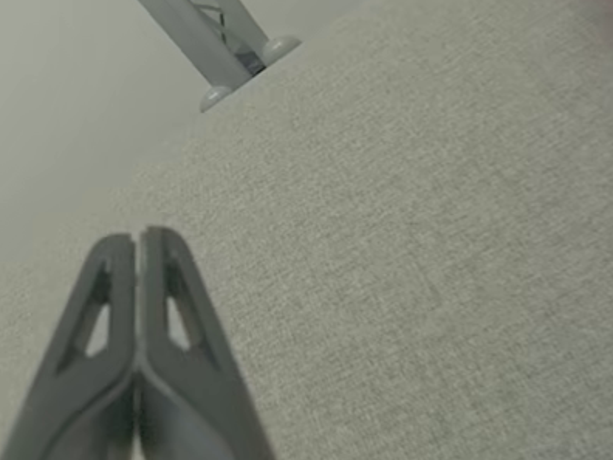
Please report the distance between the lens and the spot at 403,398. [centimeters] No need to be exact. 23 centimeters.
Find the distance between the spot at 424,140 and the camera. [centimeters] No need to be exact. 30 centimeters.
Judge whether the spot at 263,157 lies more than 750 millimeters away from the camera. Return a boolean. False
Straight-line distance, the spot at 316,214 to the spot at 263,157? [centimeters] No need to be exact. 7 centimeters.
